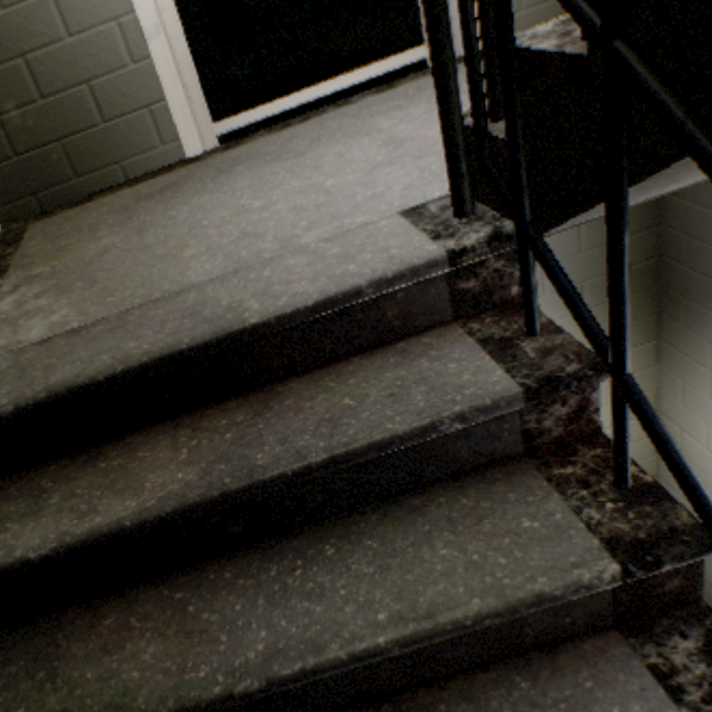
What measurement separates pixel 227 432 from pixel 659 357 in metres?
3.39

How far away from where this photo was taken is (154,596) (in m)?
1.31

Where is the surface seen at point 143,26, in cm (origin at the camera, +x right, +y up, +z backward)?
(-86, 129, -275)

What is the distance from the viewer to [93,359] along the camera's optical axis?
1.50 m

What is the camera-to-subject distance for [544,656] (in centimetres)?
126

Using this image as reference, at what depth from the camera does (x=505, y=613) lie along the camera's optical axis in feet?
3.82

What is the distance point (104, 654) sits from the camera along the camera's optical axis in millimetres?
1202

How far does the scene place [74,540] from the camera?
1238 millimetres

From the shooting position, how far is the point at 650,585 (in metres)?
1.27

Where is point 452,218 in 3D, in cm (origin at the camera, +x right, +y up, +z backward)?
(20, 30, -168)

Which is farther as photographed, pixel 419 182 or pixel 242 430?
pixel 419 182

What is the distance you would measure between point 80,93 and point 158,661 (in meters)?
2.43

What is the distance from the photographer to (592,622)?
50.3 inches

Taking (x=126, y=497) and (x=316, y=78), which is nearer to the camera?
(x=126, y=497)

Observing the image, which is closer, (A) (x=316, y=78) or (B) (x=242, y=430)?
(B) (x=242, y=430)

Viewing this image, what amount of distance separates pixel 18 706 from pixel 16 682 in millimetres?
59

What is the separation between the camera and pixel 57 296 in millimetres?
1927

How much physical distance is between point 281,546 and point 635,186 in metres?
0.87

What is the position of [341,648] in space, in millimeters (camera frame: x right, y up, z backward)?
(-27, -493, -1135)

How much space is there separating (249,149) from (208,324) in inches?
59.9

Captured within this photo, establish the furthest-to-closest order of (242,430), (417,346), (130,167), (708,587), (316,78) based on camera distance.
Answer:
1. (708,587)
2. (316,78)
3. (130,167)
4. (417,346)
5. (242,430)

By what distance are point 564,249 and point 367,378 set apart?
8.29 ft

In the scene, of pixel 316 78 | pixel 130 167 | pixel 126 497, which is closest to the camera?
pixel 126 497
